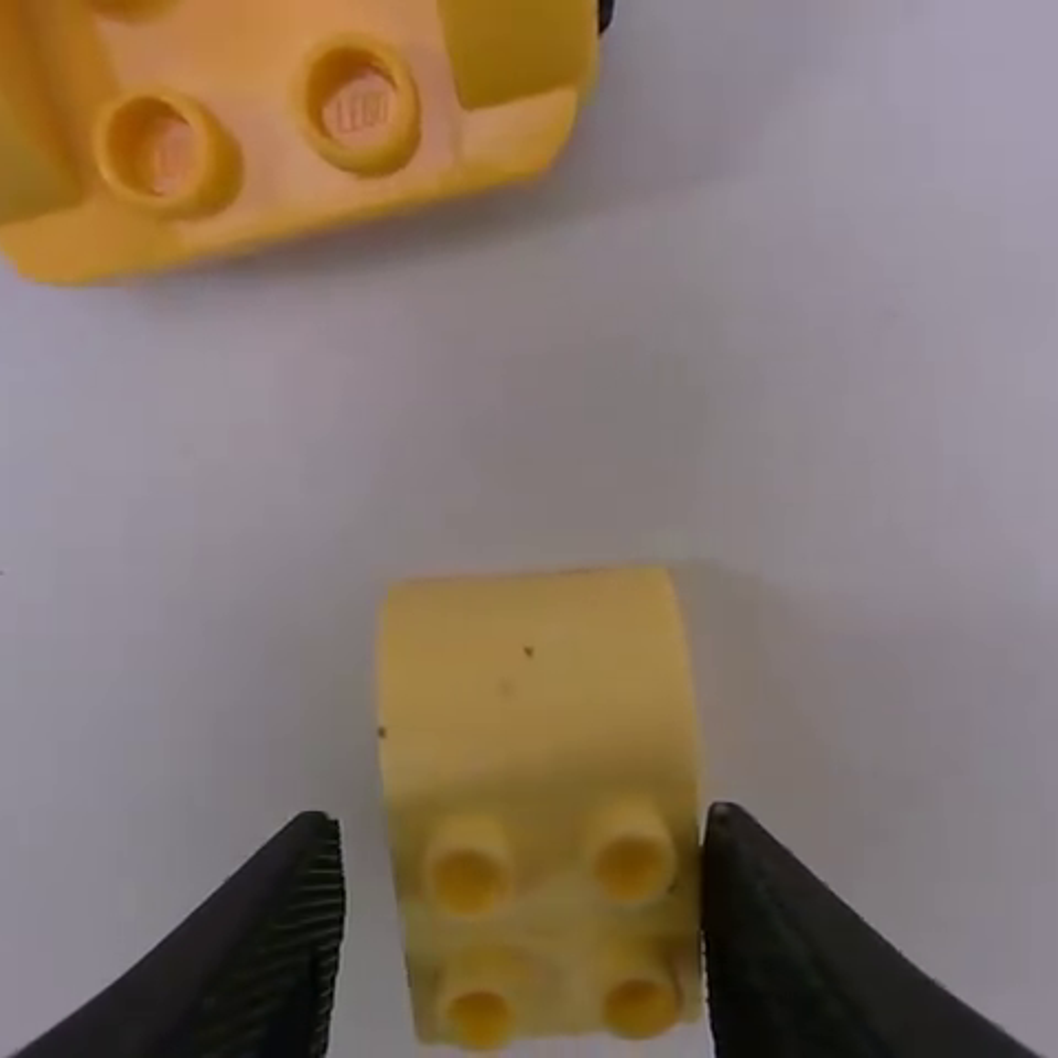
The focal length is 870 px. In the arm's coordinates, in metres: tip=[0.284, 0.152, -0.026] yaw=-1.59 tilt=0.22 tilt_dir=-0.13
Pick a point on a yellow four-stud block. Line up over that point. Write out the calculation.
Yellow four-stud block: at (538, 739)
Spot straight below the gripper: (520, 856)
Gap right in the image ≈ 0.003 m
Gap up in the image ≈ 0.017 m
Image right, in the arm's axes = (cos(yaw), sin(yaw)) = (cos(-1.59), sin(-1.59)) = (-0.019, -1.000)
Image up, in the arm's axes = (-sin(yaw), cos(yaw)) = (1.000, -0.019)
Move = gap right × image right + gap up × image up = 0.003 × (-0.019, -1.000) + 0.017 × (1.000, -0.019) = (0.017, -0.003) m
Target = tip + move = (0.284, 0.152) + (0.017, -0.003) = (0.301, 0.149) m
Length of the move = √(0.017² + (-0.003)²) = 0.017 m
Lined up already (within 0.02 m)? 0.017 < 0.02, so yes
